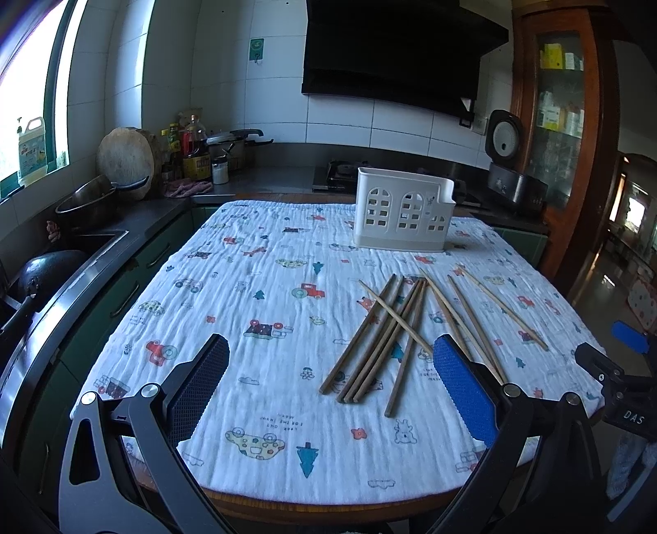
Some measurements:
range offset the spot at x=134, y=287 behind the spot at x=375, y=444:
32.7 cm
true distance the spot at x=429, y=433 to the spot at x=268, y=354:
18.5 cm
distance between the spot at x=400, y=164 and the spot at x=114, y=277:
130.5 cm
